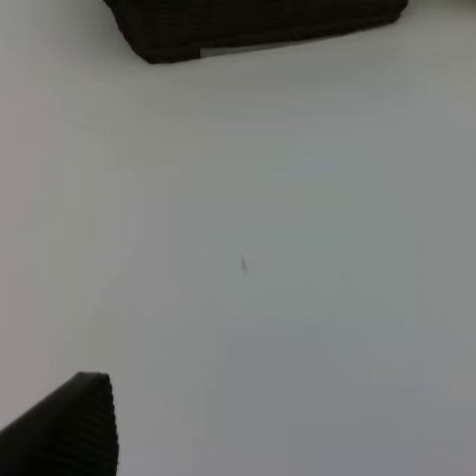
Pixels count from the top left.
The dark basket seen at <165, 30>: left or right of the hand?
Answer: left
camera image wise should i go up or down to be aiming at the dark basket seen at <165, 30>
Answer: up
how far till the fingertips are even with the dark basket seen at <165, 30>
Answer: 0.38m
